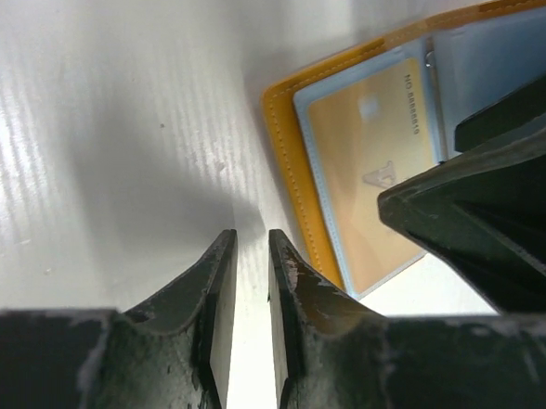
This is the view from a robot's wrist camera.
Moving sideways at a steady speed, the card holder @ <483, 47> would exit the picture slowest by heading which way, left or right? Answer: left
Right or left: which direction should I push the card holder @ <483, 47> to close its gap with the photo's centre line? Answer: left
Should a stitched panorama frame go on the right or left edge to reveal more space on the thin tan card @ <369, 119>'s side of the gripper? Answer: right
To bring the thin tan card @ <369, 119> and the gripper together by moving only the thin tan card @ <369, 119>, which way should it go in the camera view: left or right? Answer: left
